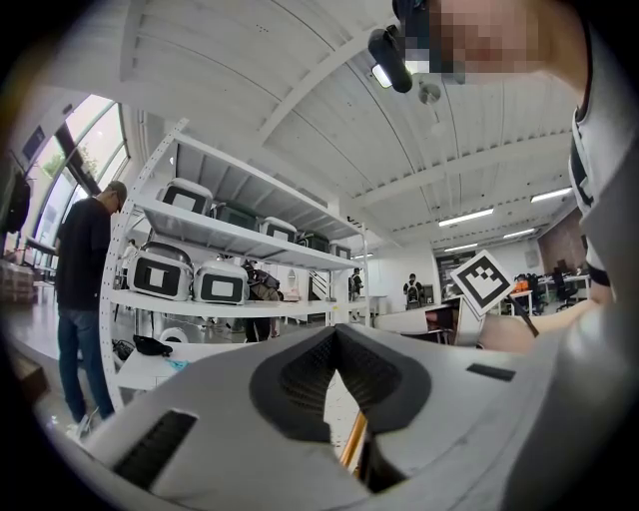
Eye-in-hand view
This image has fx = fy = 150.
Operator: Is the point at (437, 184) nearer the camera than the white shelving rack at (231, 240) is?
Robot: no
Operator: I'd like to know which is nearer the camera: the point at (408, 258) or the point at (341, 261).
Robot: point at (341, 261)
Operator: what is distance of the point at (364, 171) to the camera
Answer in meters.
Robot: 2.04
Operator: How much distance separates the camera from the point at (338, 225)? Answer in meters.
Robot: 1.56
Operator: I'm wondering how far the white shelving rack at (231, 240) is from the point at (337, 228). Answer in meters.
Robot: 1.08
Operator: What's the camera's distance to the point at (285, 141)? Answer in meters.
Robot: 1.55
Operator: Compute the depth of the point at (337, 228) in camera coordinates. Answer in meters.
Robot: 1.64
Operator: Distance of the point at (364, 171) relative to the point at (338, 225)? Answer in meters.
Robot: 1.13
